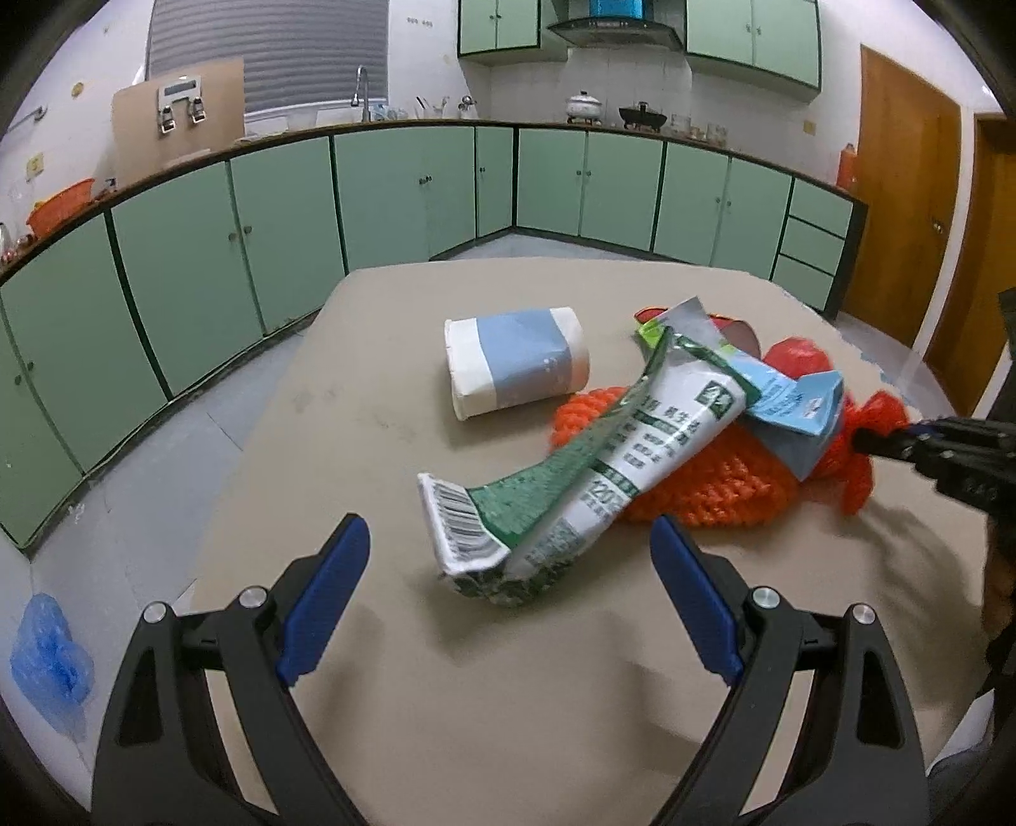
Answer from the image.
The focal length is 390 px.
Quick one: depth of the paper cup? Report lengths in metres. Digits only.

0.197

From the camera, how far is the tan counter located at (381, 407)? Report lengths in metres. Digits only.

0.221

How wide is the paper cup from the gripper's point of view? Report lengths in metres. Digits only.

0.073

